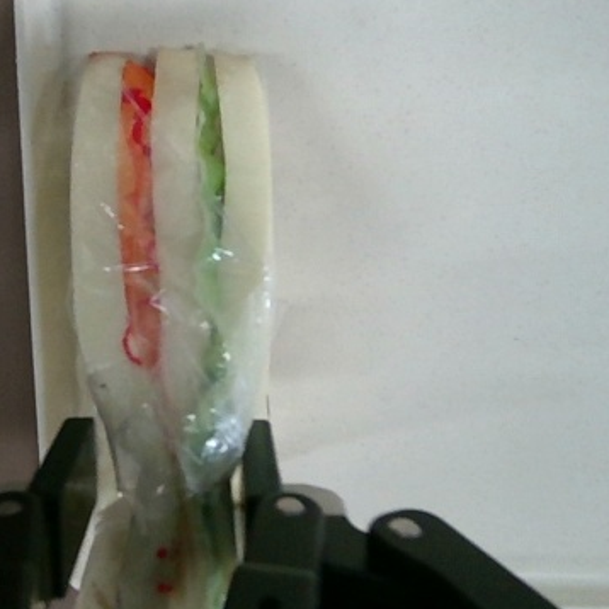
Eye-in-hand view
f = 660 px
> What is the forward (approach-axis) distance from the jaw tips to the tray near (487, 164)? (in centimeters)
5.1
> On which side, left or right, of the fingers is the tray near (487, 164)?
right
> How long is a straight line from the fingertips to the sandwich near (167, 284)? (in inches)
2.0
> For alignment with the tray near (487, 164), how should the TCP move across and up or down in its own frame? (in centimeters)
right by 9.5 / up by 6.8
